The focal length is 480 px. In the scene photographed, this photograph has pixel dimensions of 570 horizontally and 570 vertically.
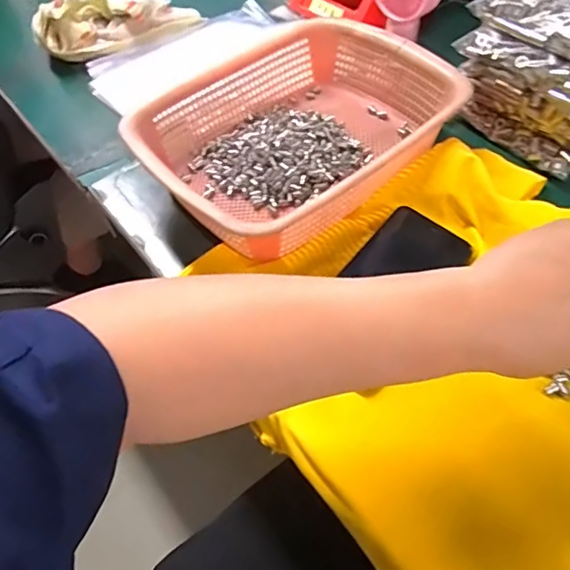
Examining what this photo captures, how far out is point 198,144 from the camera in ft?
1.714

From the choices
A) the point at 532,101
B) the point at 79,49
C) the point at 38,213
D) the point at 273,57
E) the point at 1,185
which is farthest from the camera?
the point at 38,213

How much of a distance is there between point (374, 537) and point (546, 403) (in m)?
0.157

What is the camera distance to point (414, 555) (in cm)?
30.5

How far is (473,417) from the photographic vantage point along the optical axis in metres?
0.345

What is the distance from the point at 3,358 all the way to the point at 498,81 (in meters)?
0.480

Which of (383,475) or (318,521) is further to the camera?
(318,521)

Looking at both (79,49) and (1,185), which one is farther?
(1,185)

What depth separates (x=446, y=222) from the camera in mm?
440

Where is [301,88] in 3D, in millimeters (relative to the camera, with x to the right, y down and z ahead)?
(20, -230, 567)

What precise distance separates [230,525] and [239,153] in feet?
1.198

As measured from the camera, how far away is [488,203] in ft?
1.397

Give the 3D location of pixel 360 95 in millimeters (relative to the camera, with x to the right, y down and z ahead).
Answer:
(87, -218, 558)

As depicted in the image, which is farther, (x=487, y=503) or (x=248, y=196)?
(x=248, y=196)

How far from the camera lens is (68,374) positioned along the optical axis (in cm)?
19.4

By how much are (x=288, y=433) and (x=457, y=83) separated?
0.349 metres

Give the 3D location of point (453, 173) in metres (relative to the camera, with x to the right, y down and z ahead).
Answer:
(0.151, -0.100, 0.435)

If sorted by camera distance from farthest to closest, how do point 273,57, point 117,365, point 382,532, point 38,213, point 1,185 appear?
point 38,213, point 1,185, point 273,57, point 382,532, point 117,365

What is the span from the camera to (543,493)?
317 mm

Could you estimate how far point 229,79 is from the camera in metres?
0.508

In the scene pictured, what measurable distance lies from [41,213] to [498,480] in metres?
1.435

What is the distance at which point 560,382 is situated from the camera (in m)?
0.357

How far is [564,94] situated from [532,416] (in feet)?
0.905
